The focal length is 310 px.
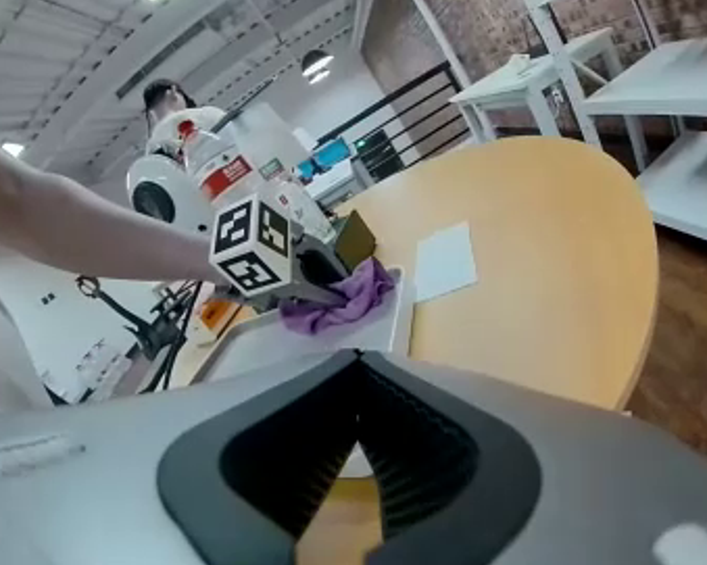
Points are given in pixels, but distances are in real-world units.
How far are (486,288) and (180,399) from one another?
0.321 metres

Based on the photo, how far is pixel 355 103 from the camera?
412.6 cm

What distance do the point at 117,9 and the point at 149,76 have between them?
4.208 feet

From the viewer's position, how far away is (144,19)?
6.446 ft

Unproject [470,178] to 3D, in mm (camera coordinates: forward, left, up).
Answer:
(582, -236, 203)

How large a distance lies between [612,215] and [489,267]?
0.153 meters

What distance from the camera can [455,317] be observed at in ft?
1.095

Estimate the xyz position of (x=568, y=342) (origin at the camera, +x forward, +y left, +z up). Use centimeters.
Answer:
(22.7, -16.9, -5.6)

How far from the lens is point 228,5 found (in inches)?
93.82

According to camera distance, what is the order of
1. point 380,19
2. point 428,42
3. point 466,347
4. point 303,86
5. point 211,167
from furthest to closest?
point 303,86 → point 380,19 → point 428,42 → point 211,167 → point 466,347

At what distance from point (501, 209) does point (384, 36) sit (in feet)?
14.834

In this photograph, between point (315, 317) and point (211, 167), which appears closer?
point (315, 317)

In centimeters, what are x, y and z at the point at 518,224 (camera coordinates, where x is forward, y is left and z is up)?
(38.2, -21.9, 7.0)

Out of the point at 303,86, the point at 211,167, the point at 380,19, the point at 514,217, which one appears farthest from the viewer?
the point at 303,86

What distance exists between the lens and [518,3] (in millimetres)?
1329

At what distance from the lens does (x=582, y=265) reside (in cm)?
26.7

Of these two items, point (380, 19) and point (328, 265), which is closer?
point (328, 265)

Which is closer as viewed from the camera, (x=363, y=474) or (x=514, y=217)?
(x=363, y=474)

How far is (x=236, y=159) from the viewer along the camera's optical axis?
51.0cm

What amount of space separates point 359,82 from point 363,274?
468.5 cm

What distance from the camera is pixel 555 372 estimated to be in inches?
8.60

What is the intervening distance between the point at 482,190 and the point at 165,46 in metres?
3.730

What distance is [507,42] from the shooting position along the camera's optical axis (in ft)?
5.607
